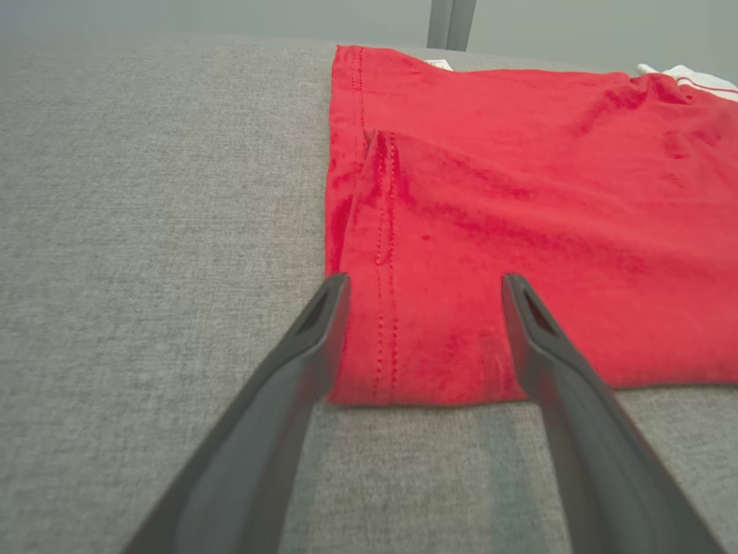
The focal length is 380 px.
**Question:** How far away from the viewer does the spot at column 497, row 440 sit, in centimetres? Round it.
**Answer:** In camera coordinates, the spot at column 497, row 440 has a depth of 11 centimetres.

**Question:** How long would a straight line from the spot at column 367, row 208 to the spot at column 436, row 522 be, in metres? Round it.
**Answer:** Straight-line distance, the spot at column 367, row 208 to the spot at column 436, row 522: 0.10 metres.

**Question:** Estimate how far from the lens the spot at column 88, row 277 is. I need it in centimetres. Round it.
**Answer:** From the lens, the spot at column 88, row 277 is about 14 centimetres away.

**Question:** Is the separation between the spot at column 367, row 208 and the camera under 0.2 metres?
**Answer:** Yes

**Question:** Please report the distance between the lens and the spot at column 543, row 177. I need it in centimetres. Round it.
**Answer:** In camera coordinates, the spot at column 543, row 177 has a depth of 17 centimetres.

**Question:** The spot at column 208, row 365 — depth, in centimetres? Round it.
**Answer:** The z-distance from the camera to the spot at column 208, row 365 is 12 centimetres.

